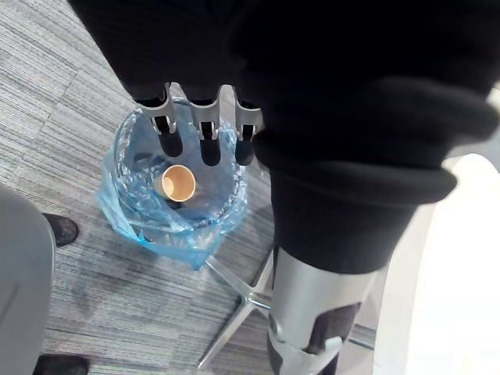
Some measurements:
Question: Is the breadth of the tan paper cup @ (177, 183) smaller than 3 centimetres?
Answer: No

